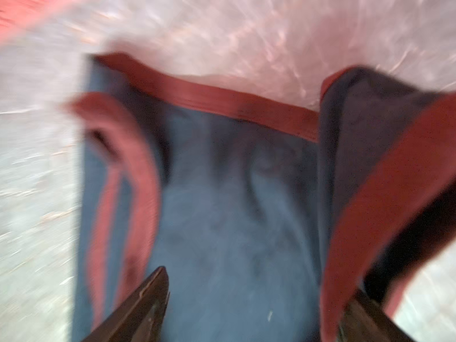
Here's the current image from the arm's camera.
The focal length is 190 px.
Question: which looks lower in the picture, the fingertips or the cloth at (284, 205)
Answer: The fingertips.

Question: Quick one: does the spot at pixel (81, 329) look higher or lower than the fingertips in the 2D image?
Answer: Lower.

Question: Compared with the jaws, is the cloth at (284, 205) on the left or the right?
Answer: Right.

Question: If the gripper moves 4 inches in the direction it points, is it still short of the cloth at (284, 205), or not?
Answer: No.

